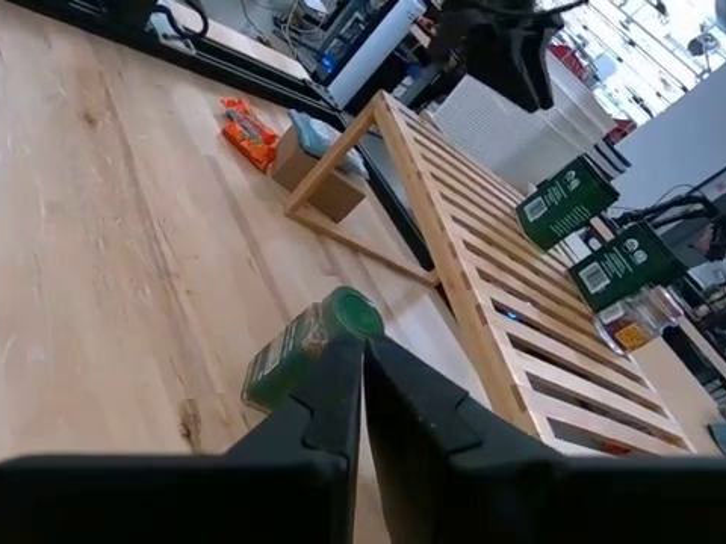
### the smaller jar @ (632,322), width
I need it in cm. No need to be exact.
4

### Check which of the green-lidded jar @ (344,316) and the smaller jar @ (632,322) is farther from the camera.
smaller jar

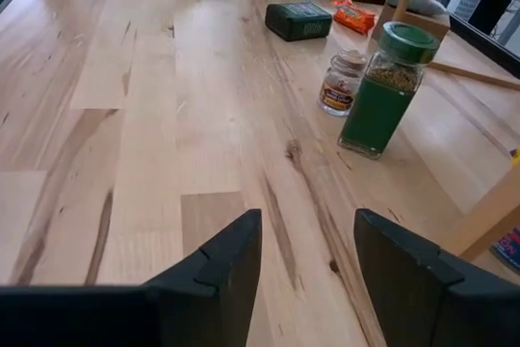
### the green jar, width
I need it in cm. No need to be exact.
4

